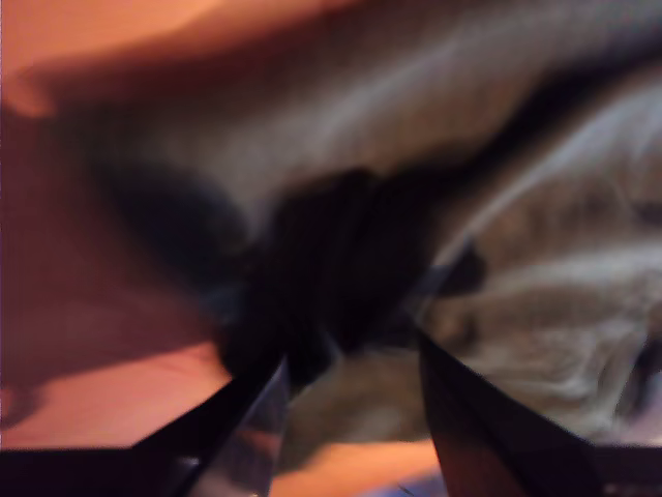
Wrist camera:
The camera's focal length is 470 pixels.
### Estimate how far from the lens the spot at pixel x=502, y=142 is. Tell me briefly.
Roughly 11.6 centimetres from the viewpoint.

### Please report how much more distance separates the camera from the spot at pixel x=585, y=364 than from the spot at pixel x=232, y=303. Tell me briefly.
6.9 centimetres farther.

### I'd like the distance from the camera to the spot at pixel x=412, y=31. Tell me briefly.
Roughly 9.3 centimetres from the viewpoint.

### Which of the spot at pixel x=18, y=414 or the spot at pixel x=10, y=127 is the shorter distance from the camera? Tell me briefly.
The spot at pixel x=10, y=127, it seems.

